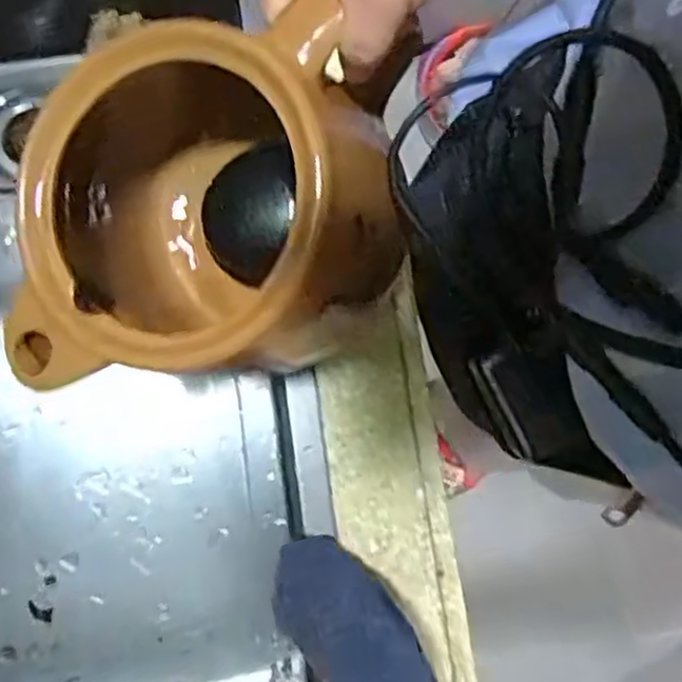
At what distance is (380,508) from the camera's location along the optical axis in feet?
1.951

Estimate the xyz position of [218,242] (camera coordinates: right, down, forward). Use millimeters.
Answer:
(-82, -66, 486)

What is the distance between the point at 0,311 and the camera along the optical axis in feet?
2.499

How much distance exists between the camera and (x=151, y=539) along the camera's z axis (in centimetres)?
78.4

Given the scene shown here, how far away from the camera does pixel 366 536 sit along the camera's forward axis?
60.0cm

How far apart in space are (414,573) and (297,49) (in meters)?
0.411

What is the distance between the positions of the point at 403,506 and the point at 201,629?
298 mm

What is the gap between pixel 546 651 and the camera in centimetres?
139.7

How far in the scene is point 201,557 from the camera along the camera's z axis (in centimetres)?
78.9

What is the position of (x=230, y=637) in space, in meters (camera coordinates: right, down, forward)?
(-0.111, 0.272, 0.780)

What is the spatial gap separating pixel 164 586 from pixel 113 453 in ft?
0.444

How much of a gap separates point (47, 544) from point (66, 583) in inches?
1.60

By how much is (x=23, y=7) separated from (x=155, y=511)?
52.1 centimetres

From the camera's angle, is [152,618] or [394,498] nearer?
[394,498]

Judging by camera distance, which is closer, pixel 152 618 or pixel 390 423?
pixel 390 423

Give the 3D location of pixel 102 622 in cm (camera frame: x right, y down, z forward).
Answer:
(-23.3, 26.1, 77.1)

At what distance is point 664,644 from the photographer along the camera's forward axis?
1.406 metres

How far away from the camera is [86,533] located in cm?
77.7

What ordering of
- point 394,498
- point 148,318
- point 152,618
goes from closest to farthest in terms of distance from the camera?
1. point 148,318
2. point 394,498
3. point 152,618

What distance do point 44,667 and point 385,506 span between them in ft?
1.322

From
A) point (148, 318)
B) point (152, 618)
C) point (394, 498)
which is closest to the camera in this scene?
point (148, 318)

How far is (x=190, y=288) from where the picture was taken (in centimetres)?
48.1
